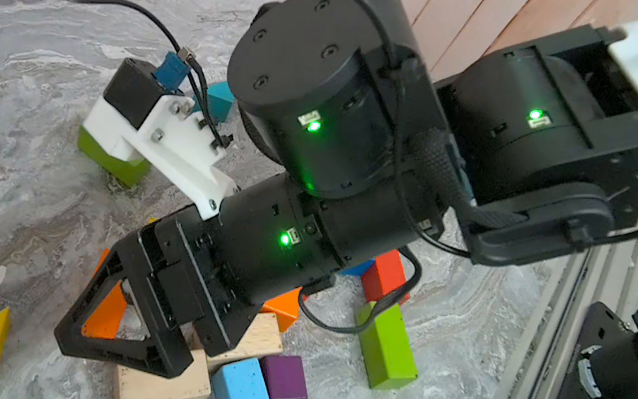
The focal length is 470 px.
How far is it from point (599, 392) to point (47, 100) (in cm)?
58.2

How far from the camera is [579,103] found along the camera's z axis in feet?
0.668

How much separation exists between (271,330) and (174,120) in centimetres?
18.1

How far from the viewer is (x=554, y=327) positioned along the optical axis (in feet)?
1.770

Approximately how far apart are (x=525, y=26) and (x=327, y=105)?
645 mm

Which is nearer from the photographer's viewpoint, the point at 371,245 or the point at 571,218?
the point at 571,218

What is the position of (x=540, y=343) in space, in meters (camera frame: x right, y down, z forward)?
(0.220, 0.133, 0.519)

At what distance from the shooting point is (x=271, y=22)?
19.2cm

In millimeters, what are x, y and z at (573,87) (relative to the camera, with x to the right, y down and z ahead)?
(104, -45, 208)

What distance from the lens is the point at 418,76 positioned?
170 mm

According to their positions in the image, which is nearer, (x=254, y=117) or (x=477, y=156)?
(x=254, y=117)

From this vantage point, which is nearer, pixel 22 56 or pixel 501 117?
pixel 501 117

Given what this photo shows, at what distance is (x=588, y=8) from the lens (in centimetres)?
65.9

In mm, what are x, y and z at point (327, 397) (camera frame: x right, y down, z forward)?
(4, 143, 386)

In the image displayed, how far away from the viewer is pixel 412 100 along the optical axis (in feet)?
0.583

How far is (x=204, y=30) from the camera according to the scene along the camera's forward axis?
1.797 ft

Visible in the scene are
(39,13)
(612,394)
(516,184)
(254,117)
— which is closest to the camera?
(254,117)

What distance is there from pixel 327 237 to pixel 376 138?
5.6 cm

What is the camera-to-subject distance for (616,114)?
8.02 inches

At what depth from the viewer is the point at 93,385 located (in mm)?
314

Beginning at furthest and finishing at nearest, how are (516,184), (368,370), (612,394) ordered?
1. (612,394)
2. (368,370)
3. (516,184)

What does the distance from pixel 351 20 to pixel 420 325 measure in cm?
34.1

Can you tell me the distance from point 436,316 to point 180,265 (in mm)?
322
